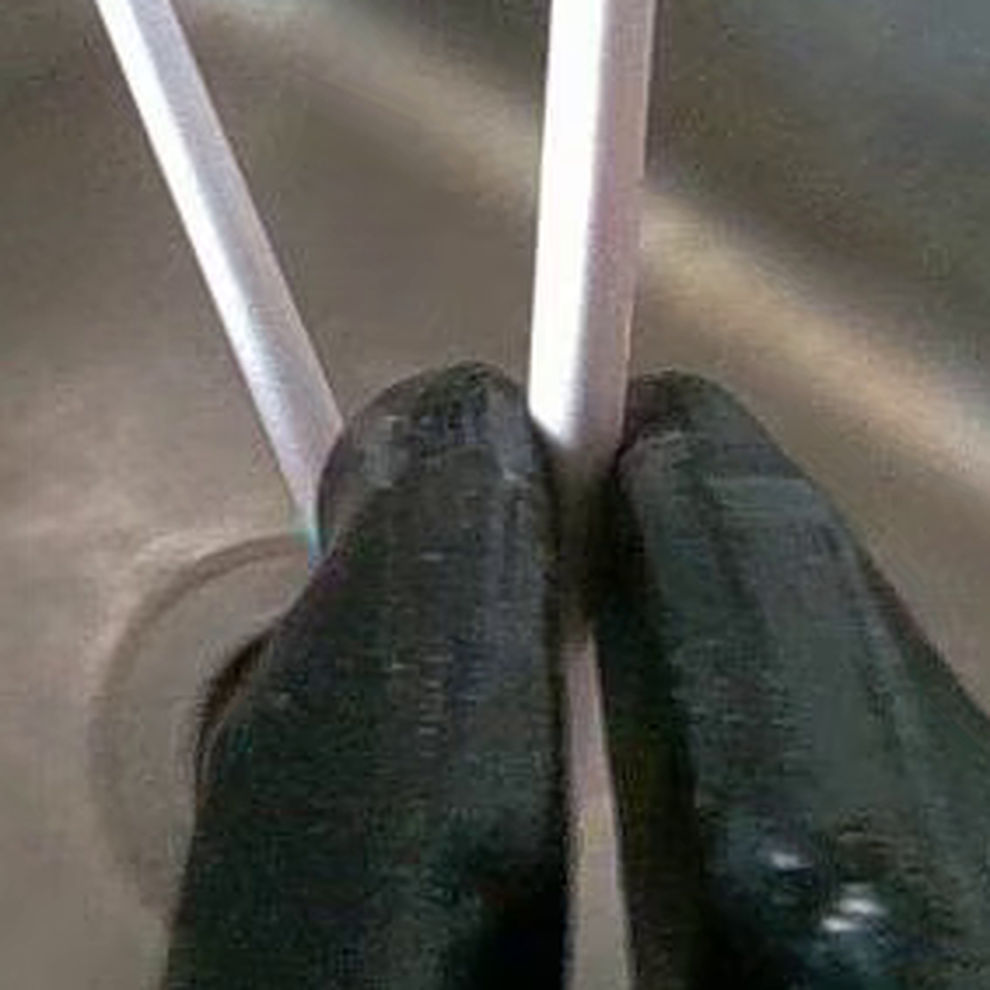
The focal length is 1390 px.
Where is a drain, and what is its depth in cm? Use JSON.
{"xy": [176, 659], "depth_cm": 25.7}
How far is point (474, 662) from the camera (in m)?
0.064
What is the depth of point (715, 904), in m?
0.059
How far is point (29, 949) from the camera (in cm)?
22.4
